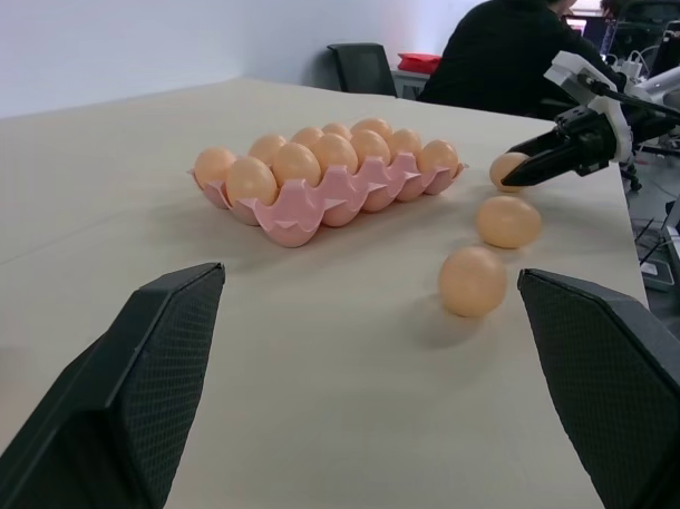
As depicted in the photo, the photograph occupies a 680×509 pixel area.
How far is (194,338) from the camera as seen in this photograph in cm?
8.3

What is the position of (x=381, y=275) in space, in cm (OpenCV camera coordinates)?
(2.6, 1.3, 27.9)

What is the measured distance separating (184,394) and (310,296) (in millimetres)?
176

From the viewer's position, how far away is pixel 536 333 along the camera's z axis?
0.097 metres

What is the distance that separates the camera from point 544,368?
0.305 ft

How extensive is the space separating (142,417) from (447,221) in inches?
12.94

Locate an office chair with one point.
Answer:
(365, 67)

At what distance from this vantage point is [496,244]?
321mm

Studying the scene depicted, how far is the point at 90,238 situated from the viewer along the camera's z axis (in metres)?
0.307

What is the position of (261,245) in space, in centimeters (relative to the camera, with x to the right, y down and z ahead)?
(-5.6, -0.6, 31.0)

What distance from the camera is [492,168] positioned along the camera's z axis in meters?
0.408

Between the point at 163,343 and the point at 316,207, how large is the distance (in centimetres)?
24.7

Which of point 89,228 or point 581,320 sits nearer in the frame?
point 581,320

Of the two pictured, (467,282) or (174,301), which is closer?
(174,301)

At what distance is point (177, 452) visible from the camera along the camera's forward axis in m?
0.075

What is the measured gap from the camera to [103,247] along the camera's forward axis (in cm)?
29.6

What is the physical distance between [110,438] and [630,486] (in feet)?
0.250

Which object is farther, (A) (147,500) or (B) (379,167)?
(B) (379,167)
